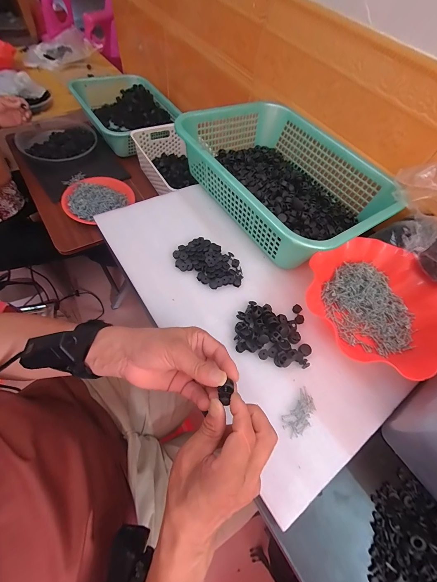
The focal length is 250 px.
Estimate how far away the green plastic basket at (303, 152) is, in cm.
49.3
